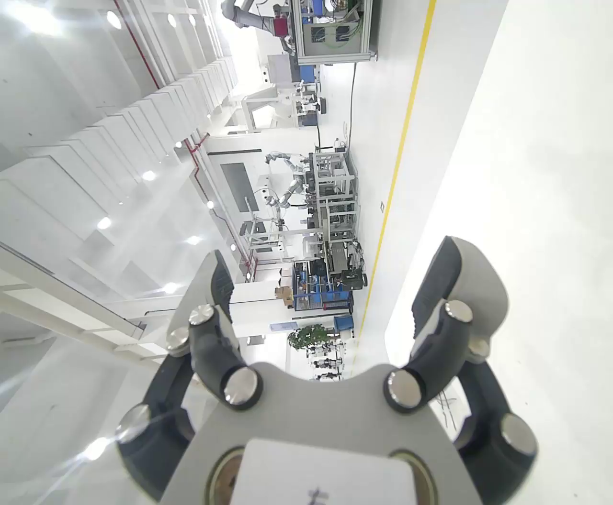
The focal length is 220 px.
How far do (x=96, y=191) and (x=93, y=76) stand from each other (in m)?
1.771

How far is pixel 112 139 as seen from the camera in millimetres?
2824

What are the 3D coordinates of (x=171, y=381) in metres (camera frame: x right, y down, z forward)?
(-0.050, 0.048, 0.070)

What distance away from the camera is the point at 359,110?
3.337 m

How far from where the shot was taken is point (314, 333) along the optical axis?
573.8cm

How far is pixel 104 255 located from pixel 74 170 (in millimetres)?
1562

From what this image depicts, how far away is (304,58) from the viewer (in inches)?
95.58

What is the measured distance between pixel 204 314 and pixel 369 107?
332.9 cm

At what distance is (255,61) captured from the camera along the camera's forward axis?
5.144 m

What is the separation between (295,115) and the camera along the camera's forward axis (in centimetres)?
524.2

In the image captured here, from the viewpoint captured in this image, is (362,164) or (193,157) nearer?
(362,164)

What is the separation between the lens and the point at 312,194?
4.264 meters

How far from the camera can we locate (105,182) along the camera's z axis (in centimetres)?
289.9

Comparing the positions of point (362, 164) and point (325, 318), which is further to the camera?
point (325, 318)

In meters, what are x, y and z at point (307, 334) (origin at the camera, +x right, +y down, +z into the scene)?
(-0.468, 2.640, 5.719)

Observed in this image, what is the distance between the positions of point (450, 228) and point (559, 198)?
0.536ft

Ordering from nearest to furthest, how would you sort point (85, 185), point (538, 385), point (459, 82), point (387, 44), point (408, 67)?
point (538, 385)
point (459, 82)
point (408, 67)
point (387, 44)
point (85, 185)

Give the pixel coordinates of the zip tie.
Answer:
(448, 406)
